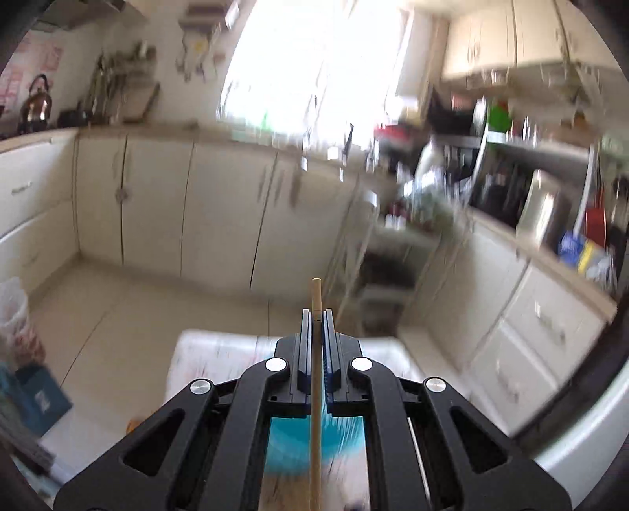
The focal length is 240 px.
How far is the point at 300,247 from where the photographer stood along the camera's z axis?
3.755 feet

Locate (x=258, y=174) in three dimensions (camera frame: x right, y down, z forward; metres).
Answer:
(-0.232, -0.342, 0.969)

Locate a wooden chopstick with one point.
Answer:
(316,295)

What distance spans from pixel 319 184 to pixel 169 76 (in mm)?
1330

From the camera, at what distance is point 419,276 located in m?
1.070

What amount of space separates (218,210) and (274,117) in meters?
0.800

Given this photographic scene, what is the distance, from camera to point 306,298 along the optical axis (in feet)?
4.189

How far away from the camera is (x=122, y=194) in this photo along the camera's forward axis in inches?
34.31

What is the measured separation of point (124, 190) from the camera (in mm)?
866

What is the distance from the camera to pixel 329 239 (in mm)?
1145

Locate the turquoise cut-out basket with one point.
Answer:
(337, 432)

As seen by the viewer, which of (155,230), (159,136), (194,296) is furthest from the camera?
(194,296)

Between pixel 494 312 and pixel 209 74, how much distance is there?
75.71 inches

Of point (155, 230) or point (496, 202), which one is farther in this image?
point (155, 230)

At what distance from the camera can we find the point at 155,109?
1.117 metres

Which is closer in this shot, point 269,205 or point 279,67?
point 269,205

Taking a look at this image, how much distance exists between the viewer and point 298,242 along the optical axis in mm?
1130

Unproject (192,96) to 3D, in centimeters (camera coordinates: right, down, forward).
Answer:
(-77.8, -102.0, 116.1)

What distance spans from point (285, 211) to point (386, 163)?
0.619 meters
